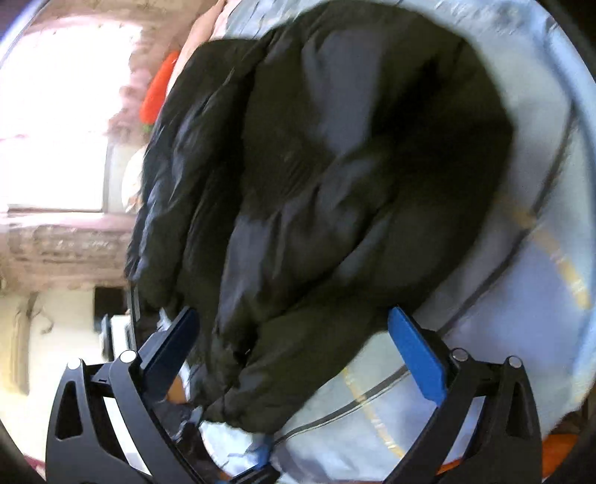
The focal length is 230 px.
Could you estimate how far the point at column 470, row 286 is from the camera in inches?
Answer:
3.6 inches or so.
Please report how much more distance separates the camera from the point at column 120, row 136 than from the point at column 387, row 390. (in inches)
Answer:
My estimate is 36.7 inches.
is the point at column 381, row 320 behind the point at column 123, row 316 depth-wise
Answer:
no
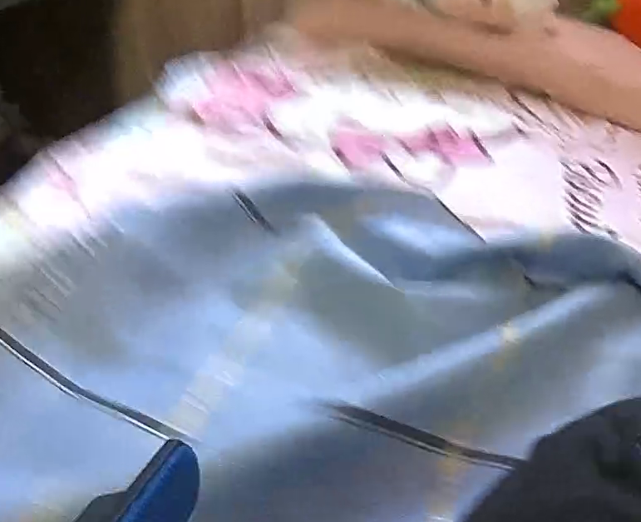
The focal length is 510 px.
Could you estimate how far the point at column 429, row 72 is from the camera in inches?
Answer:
28.0 inches or so.
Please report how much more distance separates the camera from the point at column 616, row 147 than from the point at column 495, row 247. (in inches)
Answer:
My estimate is 10.5 inches.
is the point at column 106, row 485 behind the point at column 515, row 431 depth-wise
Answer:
no
